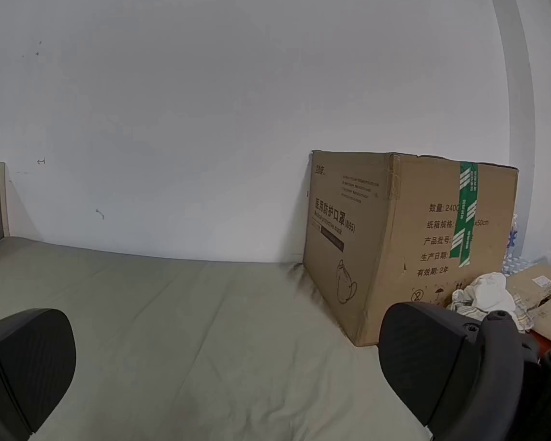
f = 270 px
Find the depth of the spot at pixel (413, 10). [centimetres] 106.7
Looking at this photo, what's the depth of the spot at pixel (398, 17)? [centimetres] 106.2
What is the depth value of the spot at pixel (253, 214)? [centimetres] 117.9
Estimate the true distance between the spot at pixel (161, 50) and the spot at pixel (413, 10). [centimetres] 131.9
